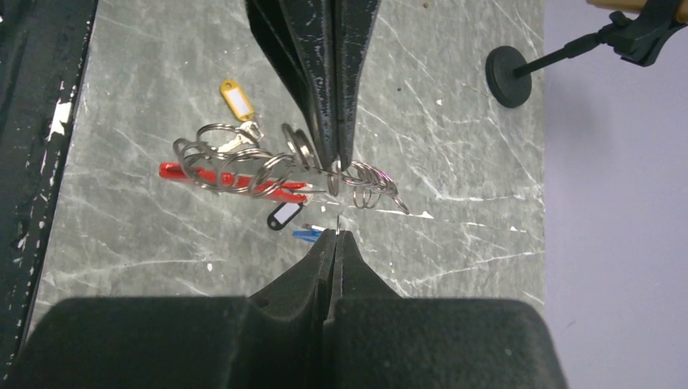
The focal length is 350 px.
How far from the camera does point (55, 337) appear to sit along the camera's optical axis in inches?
1.22

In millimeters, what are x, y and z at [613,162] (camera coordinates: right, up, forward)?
(434, 50, 575)

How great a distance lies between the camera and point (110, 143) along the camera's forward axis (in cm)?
32.8

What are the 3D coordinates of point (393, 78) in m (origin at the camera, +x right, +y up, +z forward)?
(0.062, 0.164, 0.504)

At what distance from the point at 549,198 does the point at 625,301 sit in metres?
0.20

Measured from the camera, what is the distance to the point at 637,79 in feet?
1.85

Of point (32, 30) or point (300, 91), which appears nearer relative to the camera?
point (300, 91)

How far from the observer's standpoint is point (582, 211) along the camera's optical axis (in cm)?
60.2

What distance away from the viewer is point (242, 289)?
37.4 centimetres

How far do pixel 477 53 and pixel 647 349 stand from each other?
1.698 feet

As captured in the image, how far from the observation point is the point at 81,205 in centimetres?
31.3

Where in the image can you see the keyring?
(235, 174)

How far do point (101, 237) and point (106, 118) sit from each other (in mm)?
112

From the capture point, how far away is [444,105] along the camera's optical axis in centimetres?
54.8

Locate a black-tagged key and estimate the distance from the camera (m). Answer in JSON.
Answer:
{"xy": [284, 215], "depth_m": 0.401}

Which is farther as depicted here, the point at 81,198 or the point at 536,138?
the point at 536,138

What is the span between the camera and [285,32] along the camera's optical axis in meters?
0.14

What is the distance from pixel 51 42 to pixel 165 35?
95 millimetres

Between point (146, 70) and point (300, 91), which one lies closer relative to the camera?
point (300, 91)
